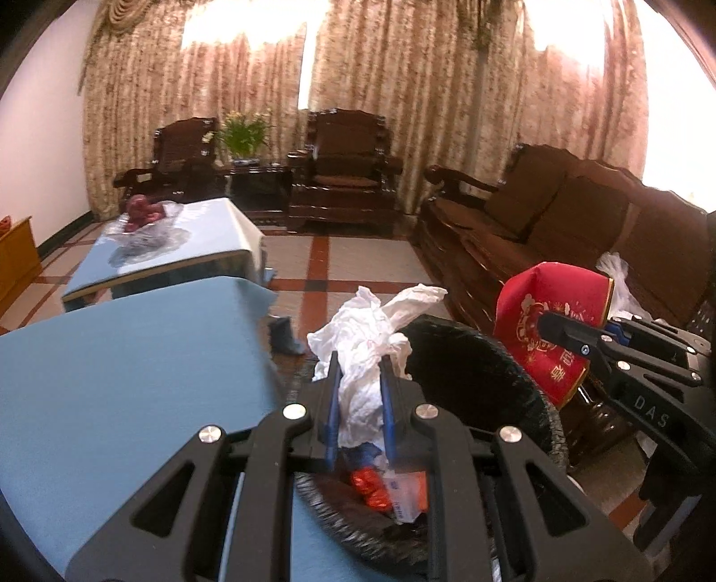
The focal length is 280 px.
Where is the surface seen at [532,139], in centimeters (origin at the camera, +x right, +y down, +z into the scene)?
(129.3, -116.1, 153.0)

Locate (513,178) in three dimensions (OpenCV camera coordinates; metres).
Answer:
(1.076, -0.809, 1.591)

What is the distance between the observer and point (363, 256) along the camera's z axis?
69.97 inches

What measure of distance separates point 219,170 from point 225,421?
7.281 feet

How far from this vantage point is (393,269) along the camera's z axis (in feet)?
5.483

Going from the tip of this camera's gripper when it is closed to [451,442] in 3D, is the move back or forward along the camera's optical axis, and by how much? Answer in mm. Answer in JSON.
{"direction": "back", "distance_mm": 68}

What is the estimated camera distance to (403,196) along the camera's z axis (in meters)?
2.674

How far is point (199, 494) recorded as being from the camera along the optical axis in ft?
0.140

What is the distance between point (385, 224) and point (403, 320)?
6.502 feet

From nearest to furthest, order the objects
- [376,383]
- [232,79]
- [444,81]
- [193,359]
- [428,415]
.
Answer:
[428,415] < [376,383] < [193,359] < [232,79] < [444,81]

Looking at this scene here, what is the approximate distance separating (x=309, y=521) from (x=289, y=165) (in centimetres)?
201.5

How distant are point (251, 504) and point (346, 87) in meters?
2.829

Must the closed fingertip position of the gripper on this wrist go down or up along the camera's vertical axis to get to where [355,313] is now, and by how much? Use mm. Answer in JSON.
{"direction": "up", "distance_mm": 26}

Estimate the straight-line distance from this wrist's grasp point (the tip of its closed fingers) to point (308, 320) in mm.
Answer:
1082

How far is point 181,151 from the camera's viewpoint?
6.476 feet

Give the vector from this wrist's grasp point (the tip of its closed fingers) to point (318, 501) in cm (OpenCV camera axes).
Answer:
(-3.5, 13.9, 5.0)

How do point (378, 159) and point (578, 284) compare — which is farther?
point (378, 159)

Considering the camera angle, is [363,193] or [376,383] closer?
[376,383]

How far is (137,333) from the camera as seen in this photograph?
34.6cm

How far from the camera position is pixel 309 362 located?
31.1cm

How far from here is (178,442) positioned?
224 millimetres

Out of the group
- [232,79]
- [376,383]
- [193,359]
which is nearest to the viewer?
[376,383]

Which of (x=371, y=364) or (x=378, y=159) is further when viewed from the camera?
(x=378, y=159)

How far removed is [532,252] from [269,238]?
169.8cm

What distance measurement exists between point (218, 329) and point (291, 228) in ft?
5.654

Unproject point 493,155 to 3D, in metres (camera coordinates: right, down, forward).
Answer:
(1.242, -1.291, 2.112)

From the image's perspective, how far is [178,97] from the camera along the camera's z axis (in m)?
1.806
